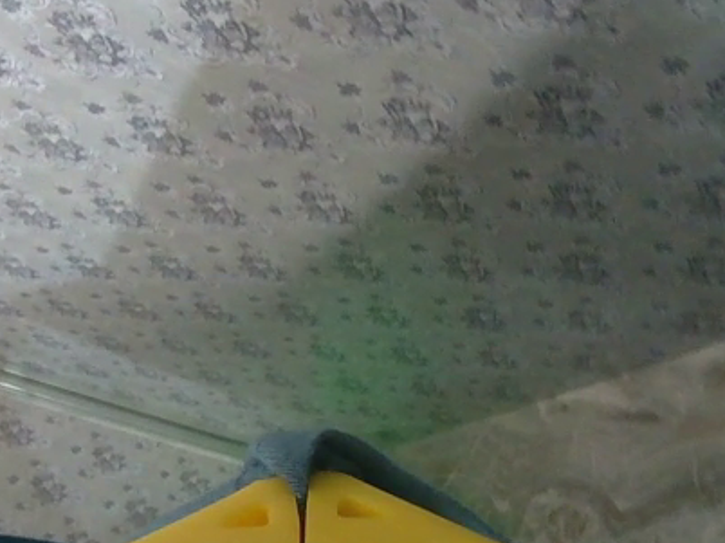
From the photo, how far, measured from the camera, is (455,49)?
1.248ft

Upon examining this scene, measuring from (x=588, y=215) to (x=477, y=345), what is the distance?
22.8cm

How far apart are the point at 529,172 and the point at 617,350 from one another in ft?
0.896

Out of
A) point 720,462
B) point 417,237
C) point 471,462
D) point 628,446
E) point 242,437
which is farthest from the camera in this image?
point 242,437

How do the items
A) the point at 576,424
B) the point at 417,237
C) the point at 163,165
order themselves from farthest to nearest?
the point at 576,424 → the point at 417,237 → the point at 163,165

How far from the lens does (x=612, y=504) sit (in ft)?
2.163

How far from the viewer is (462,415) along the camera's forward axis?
860 mm

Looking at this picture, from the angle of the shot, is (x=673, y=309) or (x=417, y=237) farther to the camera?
(x=673, y=309)

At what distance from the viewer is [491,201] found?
0.493 m

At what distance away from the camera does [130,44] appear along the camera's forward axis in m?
0.399

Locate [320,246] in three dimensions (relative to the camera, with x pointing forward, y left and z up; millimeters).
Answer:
(569, 35, 21)

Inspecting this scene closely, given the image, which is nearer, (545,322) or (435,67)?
(435,67)

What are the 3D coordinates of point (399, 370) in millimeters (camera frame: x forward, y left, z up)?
(766, -38, -106)

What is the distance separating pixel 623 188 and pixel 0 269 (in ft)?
1.869

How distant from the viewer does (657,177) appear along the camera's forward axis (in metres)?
0.455

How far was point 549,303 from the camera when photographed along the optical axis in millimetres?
605

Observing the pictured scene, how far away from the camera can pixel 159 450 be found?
39.19 inches

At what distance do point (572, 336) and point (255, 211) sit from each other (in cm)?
31.1

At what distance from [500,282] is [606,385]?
8.13 inches

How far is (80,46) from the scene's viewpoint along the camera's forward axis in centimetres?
40.3

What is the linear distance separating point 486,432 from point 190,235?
45.0 centimetres

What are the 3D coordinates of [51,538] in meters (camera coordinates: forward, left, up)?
(0.882, 0.401, -0.345)

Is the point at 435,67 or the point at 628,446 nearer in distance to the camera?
the point at 435,67
